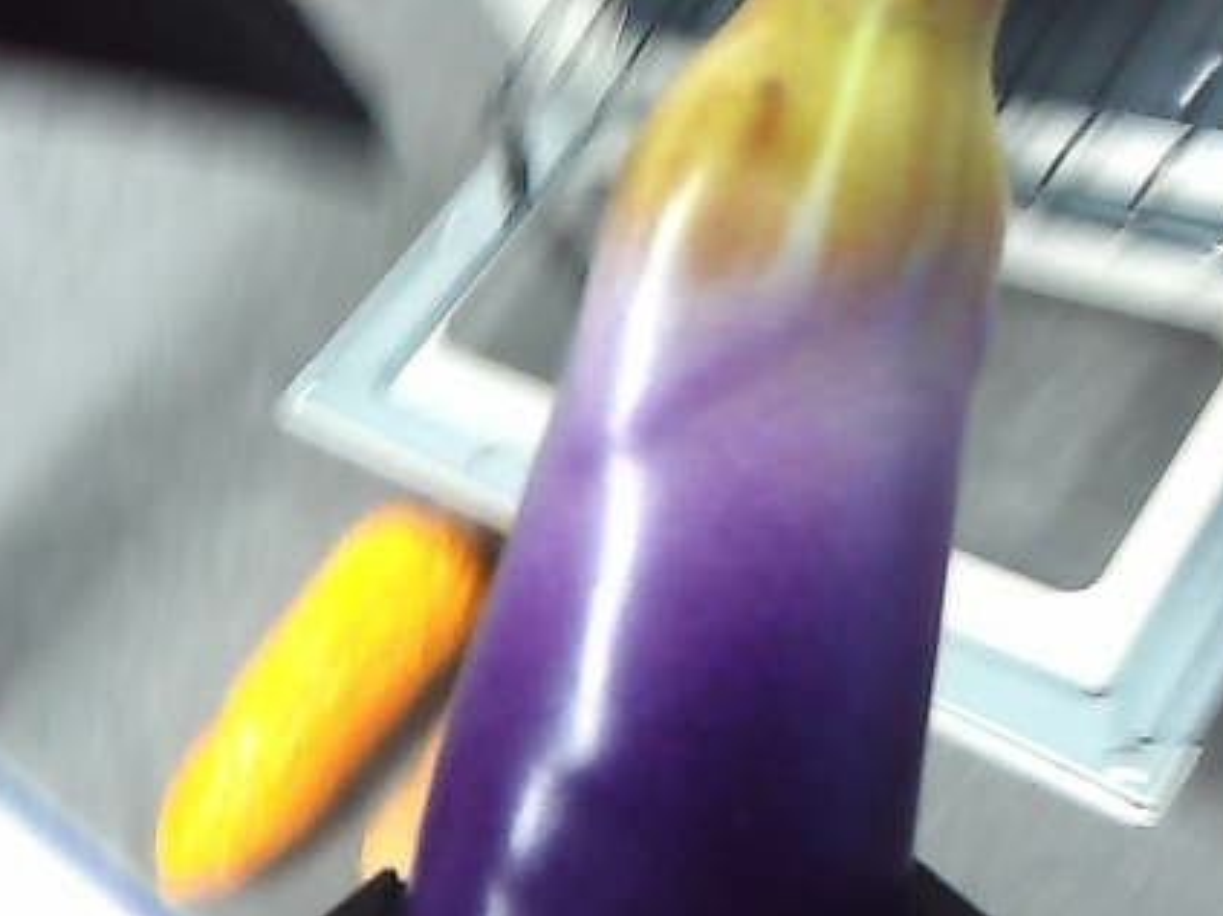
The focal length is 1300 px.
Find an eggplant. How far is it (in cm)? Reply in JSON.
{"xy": [689, 744], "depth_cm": 9.1}
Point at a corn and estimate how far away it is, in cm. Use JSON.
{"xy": [313, 700], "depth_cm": 38.0}
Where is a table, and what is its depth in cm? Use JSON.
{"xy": [41, 371], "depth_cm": 55.7}
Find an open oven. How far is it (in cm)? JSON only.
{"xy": [1195, 226], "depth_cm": 35.0}
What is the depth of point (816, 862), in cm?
9.2
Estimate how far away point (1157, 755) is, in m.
0.323
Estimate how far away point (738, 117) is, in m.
0.100
